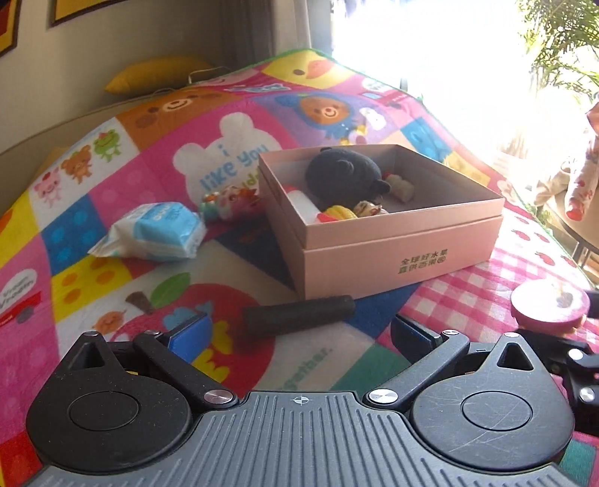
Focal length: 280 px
So how far away from us is the box located at <375, 257> in this picture? Approx. 18.7 cm
So how far away from us is the tissue pack located at <157, 232> in this picture? Approx. 23.0 cm
So how far away from us is the small colourful toy located at <228, 201> in this picture? Approx. 29.8 cm
So how far away from us is the surface at <376, 16> in this picture? Approx. 194.6 cm
So how far away from us is the surface at <352, 195> in this picture? Approx. 29.1 cm
So how far away from us is the black cylinder located at <300, 312> in this picture? Approx. 17.6 cm
Hey, which is nearer the camera, the cartoon play mat located at <113, 285> or the surface at <289, 180>? The cartoon play mat located at <113, 285>
Say whether the surface at <198, 310> is located less than 44 cm from the camera that shot this. Reply YES or NO. YES
